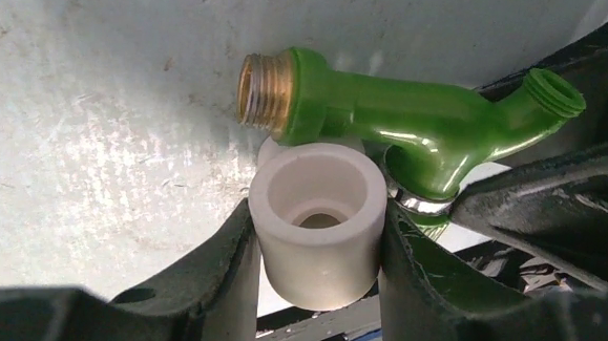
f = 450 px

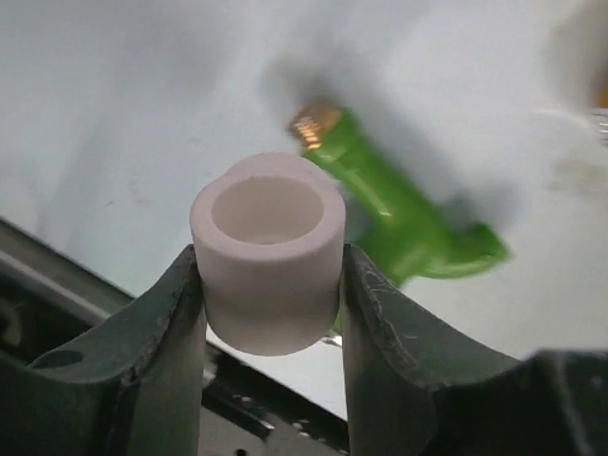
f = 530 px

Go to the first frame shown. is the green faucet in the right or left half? Right
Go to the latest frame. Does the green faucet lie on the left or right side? Right
